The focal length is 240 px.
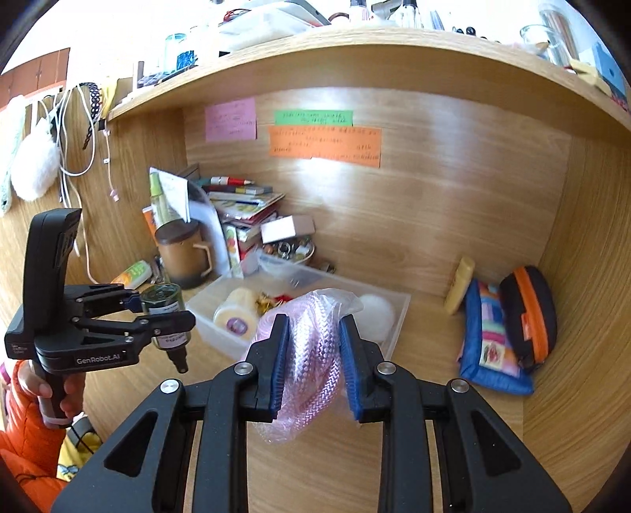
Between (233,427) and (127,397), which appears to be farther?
(127,397)

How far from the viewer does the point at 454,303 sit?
13.80 inches

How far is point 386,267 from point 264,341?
0.38 metres

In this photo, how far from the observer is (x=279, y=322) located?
108 mm

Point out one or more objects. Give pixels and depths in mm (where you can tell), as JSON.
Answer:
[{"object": "pale roll", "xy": [237, 312], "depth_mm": 296}, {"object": "bin", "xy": [398, 316]}, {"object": "green bottle", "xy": [164, 312], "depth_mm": 179}, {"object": "blue pouch", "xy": [493, 339], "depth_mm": 237}]

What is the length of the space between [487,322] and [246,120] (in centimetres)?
53.2

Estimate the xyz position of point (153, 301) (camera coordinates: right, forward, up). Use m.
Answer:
(-0.136, 0.177, -0.033)

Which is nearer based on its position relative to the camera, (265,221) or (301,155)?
(301,155)

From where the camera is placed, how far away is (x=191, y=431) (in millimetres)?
59

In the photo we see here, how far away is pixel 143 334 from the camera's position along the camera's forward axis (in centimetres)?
14.3

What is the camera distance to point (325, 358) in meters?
0.10

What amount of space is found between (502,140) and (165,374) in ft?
1.92

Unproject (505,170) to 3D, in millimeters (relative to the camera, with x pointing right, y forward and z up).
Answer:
(288, 257, 136)

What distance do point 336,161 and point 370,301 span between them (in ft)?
0.77

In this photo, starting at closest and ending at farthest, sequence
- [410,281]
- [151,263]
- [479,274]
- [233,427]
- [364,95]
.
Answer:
[233,427]
[364,95]
[479,274]
[410,281]
[151,263]

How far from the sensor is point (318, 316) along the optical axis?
0.12 metres

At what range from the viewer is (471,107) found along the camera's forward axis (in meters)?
0.24

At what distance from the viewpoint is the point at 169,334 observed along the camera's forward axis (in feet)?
0.55
